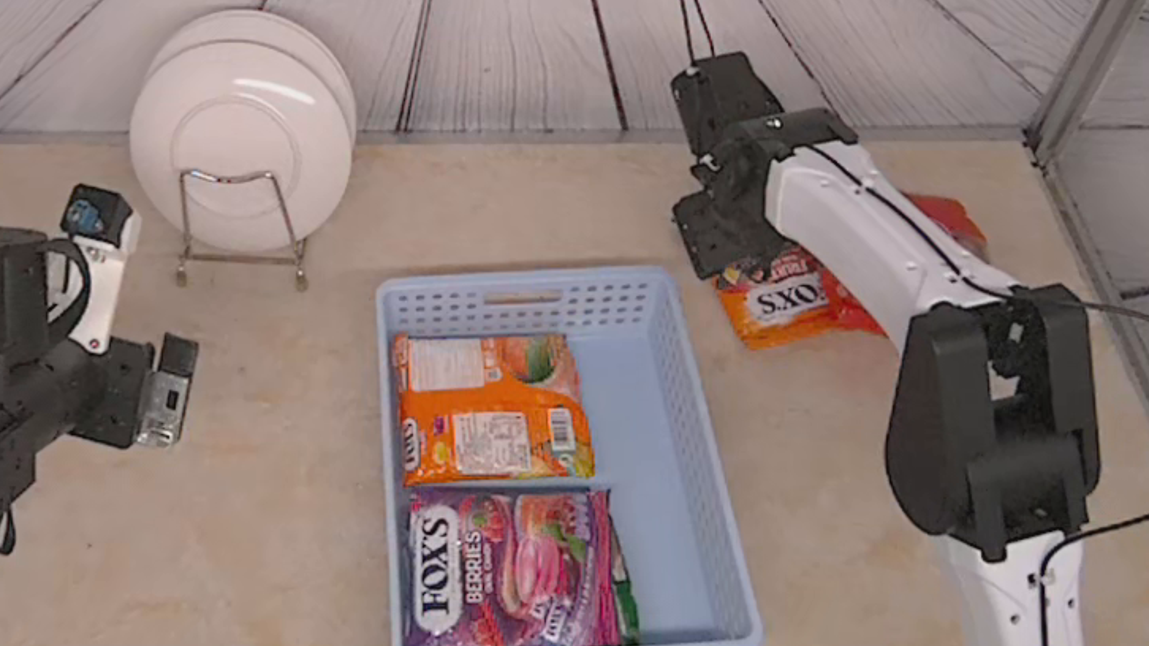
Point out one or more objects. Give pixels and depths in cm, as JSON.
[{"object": "green Fox's spring tea bag", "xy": [624, 596], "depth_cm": 88.2}, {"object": "white plate", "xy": [241, 124], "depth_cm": 103.2}, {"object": "wire plate stand", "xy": [298, 262], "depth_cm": 110.4}]
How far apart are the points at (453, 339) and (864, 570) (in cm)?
37.3
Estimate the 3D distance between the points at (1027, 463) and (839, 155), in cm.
22.0
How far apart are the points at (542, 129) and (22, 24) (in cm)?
53.5
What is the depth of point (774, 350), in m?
1.06
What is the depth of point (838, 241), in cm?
72.6
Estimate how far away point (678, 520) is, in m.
0.96
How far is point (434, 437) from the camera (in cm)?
96.8
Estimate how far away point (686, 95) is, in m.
0.90
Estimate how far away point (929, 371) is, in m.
0.61
